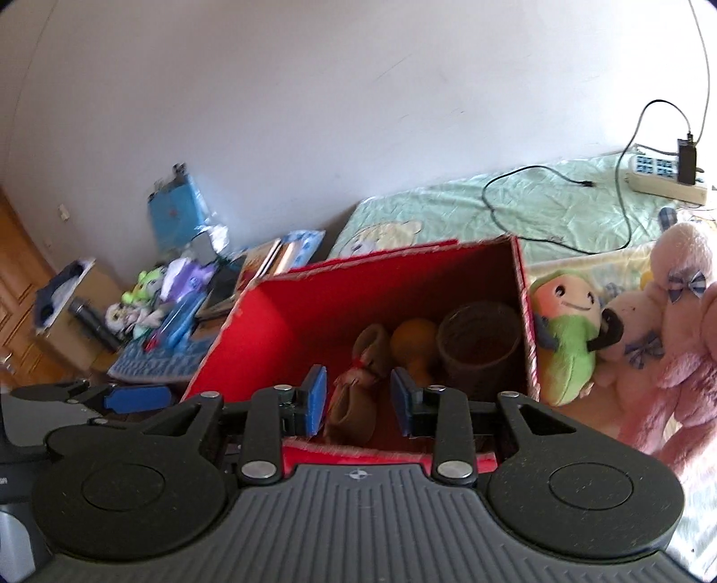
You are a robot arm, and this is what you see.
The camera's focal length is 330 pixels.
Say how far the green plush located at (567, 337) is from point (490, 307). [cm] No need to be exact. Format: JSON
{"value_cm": 9}
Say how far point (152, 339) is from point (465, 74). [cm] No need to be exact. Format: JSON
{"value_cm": 90}
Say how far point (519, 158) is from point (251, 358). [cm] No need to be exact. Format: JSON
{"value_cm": 60}
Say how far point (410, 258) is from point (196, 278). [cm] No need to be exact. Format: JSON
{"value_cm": 66}
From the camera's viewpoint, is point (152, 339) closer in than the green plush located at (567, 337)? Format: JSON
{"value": false}
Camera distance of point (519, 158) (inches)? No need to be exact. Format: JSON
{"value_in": 23}
